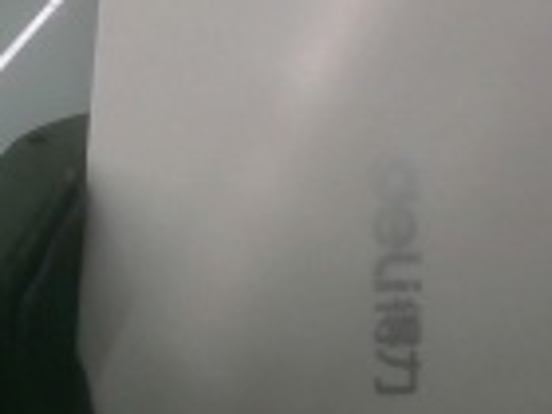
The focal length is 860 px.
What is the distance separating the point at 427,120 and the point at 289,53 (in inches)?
0.59

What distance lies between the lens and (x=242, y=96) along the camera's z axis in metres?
0.082

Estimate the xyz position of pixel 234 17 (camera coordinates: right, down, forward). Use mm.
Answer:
(-4, -19, 83)

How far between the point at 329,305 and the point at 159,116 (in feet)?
0.079

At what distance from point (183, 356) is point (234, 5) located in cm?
3.4

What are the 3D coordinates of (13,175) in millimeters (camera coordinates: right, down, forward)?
(-25, -3, 82)

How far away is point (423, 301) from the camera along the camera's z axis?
81 mm

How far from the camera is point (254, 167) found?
0.266 feet

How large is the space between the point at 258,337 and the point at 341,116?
2.2 centimetres

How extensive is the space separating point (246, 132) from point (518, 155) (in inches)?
1.04

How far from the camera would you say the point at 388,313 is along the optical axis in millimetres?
80

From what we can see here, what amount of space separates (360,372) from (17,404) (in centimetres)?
3.0

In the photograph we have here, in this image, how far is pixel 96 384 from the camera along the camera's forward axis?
0.081 metres

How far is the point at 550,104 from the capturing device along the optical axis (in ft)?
0.275

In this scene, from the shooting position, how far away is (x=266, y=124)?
8.2 cm

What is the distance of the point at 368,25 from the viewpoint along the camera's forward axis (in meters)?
0.083

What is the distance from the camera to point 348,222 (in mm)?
81

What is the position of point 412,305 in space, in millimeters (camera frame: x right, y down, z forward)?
(13, 9, 81)
